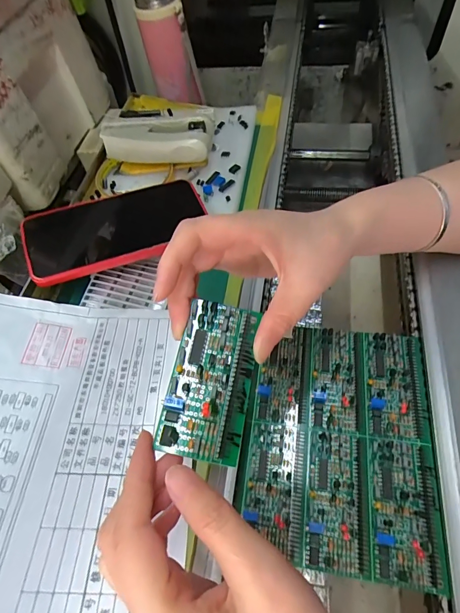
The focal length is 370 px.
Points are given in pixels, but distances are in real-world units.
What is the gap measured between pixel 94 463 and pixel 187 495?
0.119 metres

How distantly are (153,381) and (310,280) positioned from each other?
5.68 inches

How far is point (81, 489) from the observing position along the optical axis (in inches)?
9.43

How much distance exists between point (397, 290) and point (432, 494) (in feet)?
0.652

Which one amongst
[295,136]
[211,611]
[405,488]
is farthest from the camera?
[295,136]

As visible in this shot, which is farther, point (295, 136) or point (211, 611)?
point (295, 136)

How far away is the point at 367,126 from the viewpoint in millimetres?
609

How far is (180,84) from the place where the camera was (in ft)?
1.759

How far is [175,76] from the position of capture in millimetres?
527

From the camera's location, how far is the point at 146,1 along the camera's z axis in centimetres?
46.8

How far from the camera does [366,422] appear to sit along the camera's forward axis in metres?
0.268

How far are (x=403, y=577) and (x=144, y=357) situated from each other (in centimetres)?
22.0

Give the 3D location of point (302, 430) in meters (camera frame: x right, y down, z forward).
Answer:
(0.052, 0.089, 0.269)

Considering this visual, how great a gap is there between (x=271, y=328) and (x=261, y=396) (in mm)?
98

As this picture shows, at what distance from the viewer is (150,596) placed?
0.137 meters

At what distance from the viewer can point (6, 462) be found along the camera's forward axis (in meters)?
0.244

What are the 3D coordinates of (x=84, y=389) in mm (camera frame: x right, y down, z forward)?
(-108, 62, 278)

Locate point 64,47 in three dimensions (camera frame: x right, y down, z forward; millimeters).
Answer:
(-214, -336, 482)

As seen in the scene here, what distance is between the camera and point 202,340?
20.4 cm

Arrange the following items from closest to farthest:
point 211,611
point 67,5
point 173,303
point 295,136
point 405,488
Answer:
point 211,611
point 173,303
point 405,488
point 67,5
point 295,136

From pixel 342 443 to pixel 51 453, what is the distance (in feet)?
0.656

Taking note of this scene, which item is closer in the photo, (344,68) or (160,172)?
(160,172)

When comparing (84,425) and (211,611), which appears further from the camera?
(84,425)
